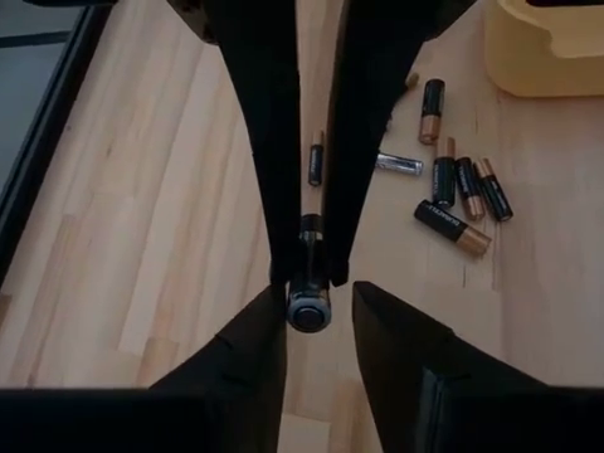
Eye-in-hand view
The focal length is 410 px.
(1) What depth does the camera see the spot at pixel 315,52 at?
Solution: Approximately 35.5 centimeters
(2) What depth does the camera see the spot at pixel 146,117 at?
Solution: Approximately 37.0 centimeters
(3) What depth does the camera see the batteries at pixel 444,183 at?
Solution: Approximately 27.4 centimeters
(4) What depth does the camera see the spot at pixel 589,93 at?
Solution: Approximately 27.8 centimeters
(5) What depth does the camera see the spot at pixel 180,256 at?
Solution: Approximately 30.8 centimeters
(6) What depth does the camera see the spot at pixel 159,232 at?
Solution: Approximately 32.0 centimeters
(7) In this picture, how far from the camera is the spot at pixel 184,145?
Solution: Approximately 34.8 centimeters
